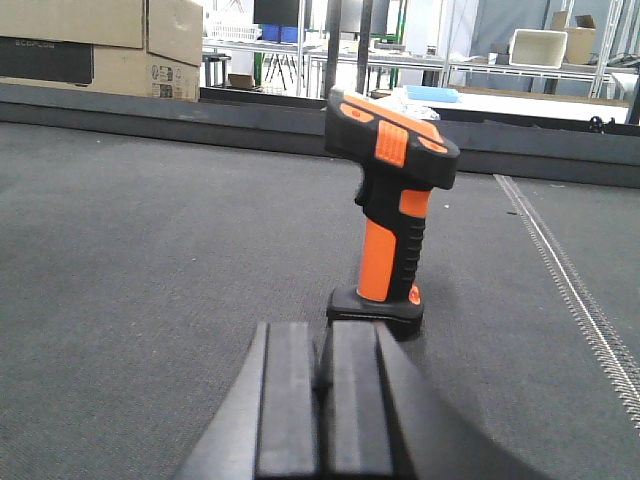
what depth is the scanner gun at column 391, row 209 at
(Unit: cm) Roughly is fine. Answer in a sentence.

The scanner gun at column 391, row 209 sits 36 cm from the camera.

Of the two, the spot at column 624, row 329 and the spot at column 110, row 49, which is closest to the camera? Answer in a sentence.

Looking at the spot at column 624, row 329 and the spot at column 110, row 49, the camera sits closer to the spot at column 624, row 329.

Along the camera's depth axis, how much farther is the spot at column 99, row 160 than the spot at column 521, row 398 (cm)? Roughly is fine. Answer in a sentence.

The spot at column 99, row 160 is more remote from the camera than the spot at column 521, row 398 by 48 cm.

I'd like the distance from the camera to the spot at column 108, row 452. (Unit: cm) Roughly is fine. Answer in a sentence.

The spot at column 108, row 452 is at a depth of 27 cm.

Where along the depth axis is the spot at column 617, row 192, counting from the camera (cm)? Roughly is fine. Answer in a sentence.

The spot at column 617, row 192 appears at a camera distance of 80 cm.

